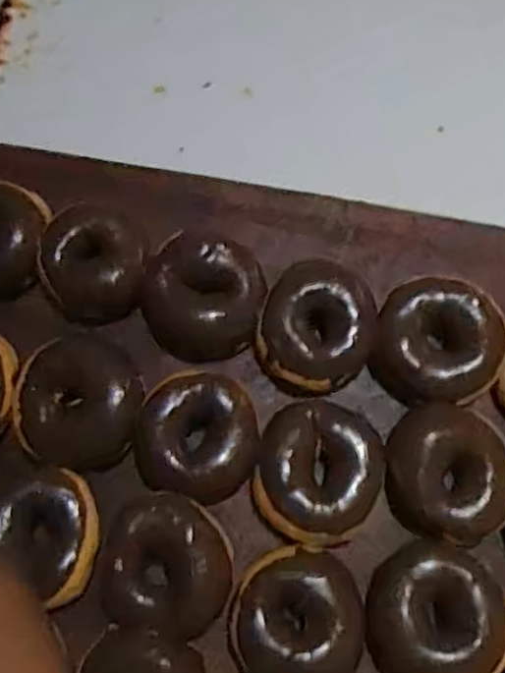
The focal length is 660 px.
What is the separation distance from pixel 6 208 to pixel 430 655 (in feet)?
1.507

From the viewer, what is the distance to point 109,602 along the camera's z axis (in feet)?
1.503

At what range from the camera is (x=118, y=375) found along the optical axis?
1.637ft

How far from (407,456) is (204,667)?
0.204 m

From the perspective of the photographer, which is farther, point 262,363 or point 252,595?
point 262,363

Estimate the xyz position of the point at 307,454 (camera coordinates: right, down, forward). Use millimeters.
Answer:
(39, 86, 478)

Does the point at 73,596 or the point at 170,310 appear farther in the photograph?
the point at 170,310

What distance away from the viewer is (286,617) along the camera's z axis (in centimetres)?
45.6

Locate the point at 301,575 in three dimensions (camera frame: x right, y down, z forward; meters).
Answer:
(0.033, 0.165, 0.455)

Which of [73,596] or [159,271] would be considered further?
[159,271]

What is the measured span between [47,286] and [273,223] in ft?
0.654

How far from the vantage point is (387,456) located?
48.6cm

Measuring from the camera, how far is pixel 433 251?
21.84 inches

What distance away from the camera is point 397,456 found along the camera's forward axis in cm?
48.1

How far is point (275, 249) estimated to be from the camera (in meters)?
0.569

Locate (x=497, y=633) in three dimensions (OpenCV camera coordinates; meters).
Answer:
(0.163, 0.199, 0.447)

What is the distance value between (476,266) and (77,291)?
1.062 ft

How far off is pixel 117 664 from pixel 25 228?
34.0 cm

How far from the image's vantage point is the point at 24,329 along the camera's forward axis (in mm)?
525

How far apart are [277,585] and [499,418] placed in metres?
0.204

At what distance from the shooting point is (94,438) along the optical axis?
48.8 centimetres
